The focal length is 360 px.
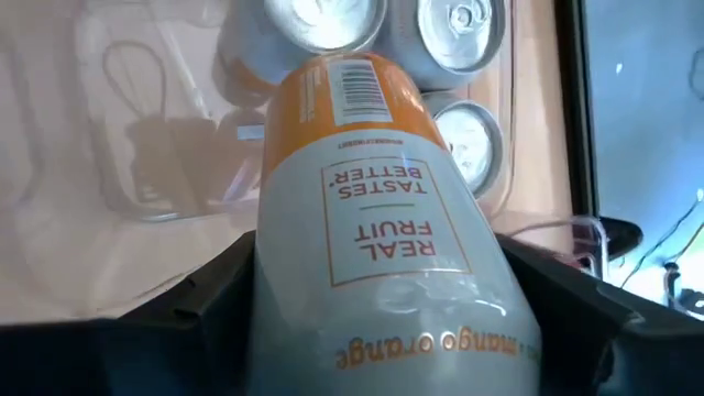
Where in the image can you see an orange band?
(318,103)

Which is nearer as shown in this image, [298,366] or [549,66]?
[298,366]

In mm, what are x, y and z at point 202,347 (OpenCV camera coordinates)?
(-28, 28, 67)

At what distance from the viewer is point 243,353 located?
8.8 centimetres

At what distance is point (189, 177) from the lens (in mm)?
259

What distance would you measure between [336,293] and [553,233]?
0.432 meters

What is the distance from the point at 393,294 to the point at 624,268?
0.607 metres

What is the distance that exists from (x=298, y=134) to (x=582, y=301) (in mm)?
79

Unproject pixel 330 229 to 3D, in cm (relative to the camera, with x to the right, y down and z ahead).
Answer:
(-0.4, 0.7, 7.6)

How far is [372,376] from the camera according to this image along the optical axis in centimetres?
6.0

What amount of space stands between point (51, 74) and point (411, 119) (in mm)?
241

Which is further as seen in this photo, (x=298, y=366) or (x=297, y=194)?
(x=297, y=194)

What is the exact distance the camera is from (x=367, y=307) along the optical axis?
0.064m

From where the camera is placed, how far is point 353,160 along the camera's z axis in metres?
0.087

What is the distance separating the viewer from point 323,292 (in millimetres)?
68

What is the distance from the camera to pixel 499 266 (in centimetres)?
7.8

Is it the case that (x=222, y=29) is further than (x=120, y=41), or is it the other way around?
(x=222, y=29)

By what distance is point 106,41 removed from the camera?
22.9 centimetres
